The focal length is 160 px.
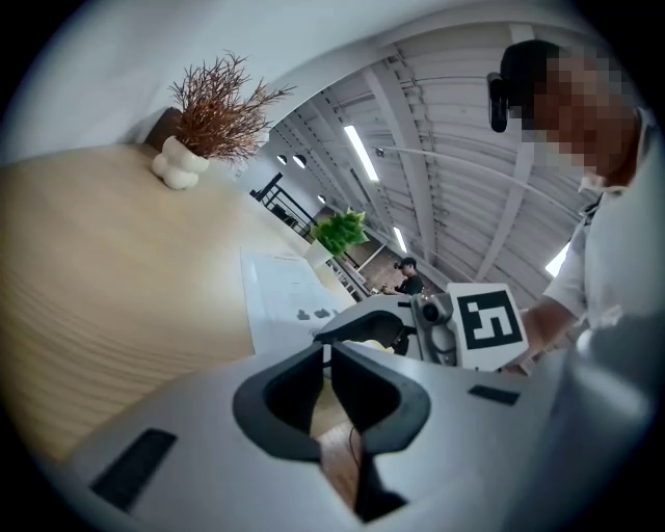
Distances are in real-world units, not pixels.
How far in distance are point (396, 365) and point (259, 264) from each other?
0.282 metres

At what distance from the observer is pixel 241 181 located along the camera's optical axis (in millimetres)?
4375

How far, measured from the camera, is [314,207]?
17.038ft

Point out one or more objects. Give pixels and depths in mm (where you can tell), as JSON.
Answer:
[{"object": "book", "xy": [287, 302], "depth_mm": 241}, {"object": "white vase", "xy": [181, 164]}]

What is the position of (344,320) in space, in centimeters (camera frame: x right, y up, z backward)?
(1.4, -6.0, -16.5)

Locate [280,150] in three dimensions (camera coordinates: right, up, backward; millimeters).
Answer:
(-1692, 3793, -4351)

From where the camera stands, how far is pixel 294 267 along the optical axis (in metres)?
0.336

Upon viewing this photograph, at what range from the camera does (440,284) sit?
12.895 ft

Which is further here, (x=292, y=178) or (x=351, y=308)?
(x=292, y=178)

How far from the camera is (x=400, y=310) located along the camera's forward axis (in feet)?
0.527

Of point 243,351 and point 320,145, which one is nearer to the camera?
point 243,351

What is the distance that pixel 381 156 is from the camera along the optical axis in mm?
2095

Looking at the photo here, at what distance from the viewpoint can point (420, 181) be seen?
2.294m

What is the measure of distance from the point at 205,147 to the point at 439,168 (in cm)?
297.0

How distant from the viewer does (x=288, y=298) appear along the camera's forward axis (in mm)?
250

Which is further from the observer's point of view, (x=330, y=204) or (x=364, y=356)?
(x=330, y=204)

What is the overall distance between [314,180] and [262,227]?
528.0 centimetres

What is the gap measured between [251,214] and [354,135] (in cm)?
250.0
